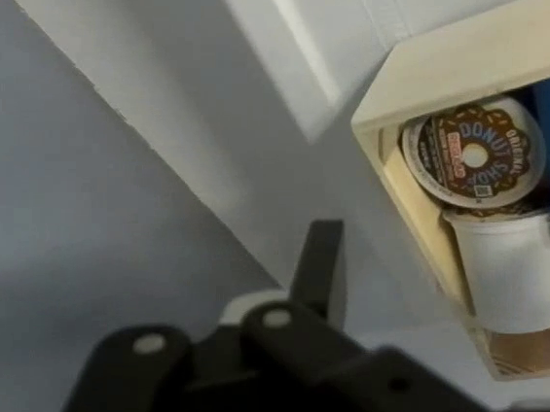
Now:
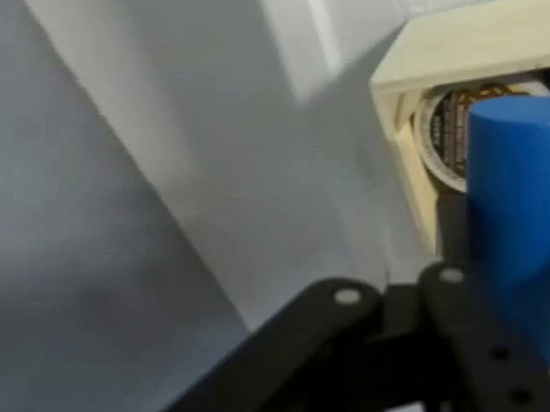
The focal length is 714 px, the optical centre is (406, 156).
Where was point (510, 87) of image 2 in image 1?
[484, 107]
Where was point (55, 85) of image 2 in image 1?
[105, 131]
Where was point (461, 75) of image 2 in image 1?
[429, 107]
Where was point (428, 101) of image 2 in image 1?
[412, 129]
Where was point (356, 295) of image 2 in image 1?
on the gripper
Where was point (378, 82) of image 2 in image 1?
[357, 121]
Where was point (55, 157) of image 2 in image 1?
[115, 197]
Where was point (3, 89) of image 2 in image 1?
[59, 144]
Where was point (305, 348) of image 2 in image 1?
on the gripper
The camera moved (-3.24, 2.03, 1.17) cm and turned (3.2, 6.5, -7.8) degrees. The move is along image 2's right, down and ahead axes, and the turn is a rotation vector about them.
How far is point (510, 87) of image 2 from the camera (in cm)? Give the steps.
Same point in image 1: (484, 107)
Lens distortion: small
With the camera's turn undone = (484, 107) rotated by (-3.2, -6.5, 7.8) degrees = (406, 153)
Shift in x = 406 - 510 = -104 px
Pixels from centre = 406 - 406 = 0 px
Depth = (focal length * move right - pixels from centre * move ahead) / shift = (714 * (-3.24) - 0 * 1.17) / (-104) = (-2313.36 - 0) / (-104) = -2313.36 / (-104) = 22.2 cm
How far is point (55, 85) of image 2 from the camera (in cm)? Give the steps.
Same point in image 1: (105, 131)
Lens distortion: small
With the camera's turn undone = (105, 131) rotated by (-3.2, -6.5, 7.8) degrees = (9, 122)
Shift in x = 9 - 55 = -46 px
Pixels from centre = 9 - 406 = -397 px
Depth = (focal length * move right - pixels from centre * move ahead) / shift = (714 * (-3.24) - (-397) * 1.17) / (-46) = (-2313.36 - (-464.49)) / (-46) = -1848.87 / (-46) = 40.2 cm
